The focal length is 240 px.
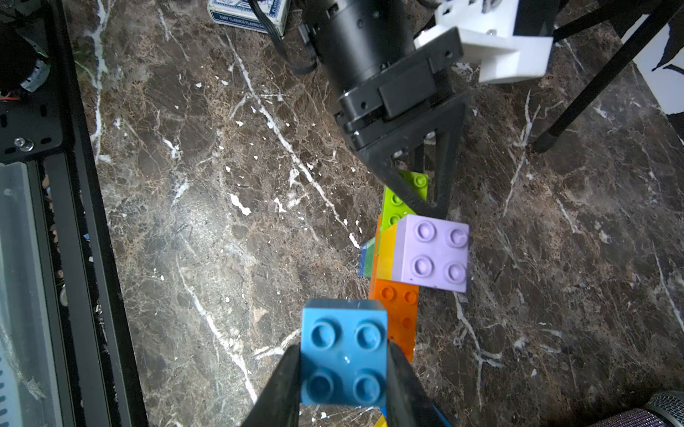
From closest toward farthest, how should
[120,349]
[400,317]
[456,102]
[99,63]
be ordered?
1. [456,102]
2. [400,317]
3. [120,349]
4. [99,63]

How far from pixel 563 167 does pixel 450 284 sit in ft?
1.02

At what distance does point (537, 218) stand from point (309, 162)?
0.28m

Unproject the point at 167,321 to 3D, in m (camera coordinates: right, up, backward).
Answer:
(-0.177, -0.098, -0.247)

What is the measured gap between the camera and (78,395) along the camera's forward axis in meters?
0.23

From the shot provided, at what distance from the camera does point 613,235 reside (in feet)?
0.96

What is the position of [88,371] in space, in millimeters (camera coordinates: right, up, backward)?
(-245, -139, -234)

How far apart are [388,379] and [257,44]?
367mm

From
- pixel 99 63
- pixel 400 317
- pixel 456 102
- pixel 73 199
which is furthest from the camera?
pixel 99 63

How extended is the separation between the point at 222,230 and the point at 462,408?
1.017ft

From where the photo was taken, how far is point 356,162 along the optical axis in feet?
0.95

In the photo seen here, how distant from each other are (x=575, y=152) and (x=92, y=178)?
58.5cm

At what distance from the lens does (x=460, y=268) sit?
11.5cm

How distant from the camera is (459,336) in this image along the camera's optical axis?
0.26 metres

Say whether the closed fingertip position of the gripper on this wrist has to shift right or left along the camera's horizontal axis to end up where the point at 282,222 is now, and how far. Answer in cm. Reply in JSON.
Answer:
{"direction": "left", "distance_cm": 6.4}

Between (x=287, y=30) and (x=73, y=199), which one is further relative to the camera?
(x=287, y=30)

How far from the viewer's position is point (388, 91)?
12.6 centimetres

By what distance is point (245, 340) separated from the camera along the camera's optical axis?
0.25 metres

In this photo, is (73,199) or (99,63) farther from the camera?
(99,63)

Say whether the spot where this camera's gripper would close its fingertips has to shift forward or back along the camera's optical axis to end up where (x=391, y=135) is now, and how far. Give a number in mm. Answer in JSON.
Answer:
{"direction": "forward", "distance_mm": 44}

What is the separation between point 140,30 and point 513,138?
0.49m

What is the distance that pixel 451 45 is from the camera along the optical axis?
12.1 cm

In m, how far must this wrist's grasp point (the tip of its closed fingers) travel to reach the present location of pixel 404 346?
0.09

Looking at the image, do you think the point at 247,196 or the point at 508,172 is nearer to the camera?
the point at 247,196

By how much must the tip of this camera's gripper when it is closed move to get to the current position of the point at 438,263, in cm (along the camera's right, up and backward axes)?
(4.7, 3.1, -2.1)

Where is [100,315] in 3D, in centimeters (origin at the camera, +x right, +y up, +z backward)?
(-24.6, -9.3, -24.8)

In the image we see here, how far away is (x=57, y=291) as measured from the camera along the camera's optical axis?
0.810ft
